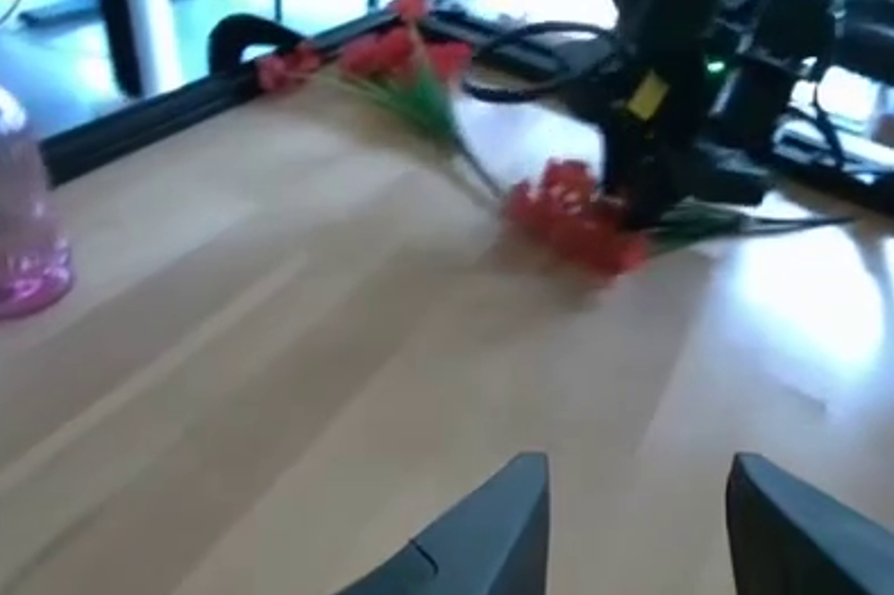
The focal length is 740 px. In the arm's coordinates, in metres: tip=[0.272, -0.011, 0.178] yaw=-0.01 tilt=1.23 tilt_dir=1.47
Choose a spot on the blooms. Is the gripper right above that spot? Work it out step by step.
Blooms: at (579, 216)
Spot straight below the gripper: below the picture
Offset right in the picture: about 0.047 m
Offset up in the picture: about 0.382 m
Picture right, in the arm's axes = (cos(yaw), sin(yaw)) = (cos(-0.01), sin(-0.01)) = (1.000, -0.010)
Picture up, in the arm's axes = (-sin(yaw), cos(yaw)) = (0.010, 1.000)
Move = offset right * picture right + offset up * picture up = 0.047 * (1.000, -0.010) + 0.382 * (0.010, 1.000) = (0.051, 0.382) m
New position = tip + move = (0.272, -0.011) + (0.051, 0.382) = (0.323, 0.371) m
Distance to move = sqrt(0.051^2 + 0.382^2) = 0.385 m
Lined up (within 0.02 m)? 0.385 >= 0.02, so no
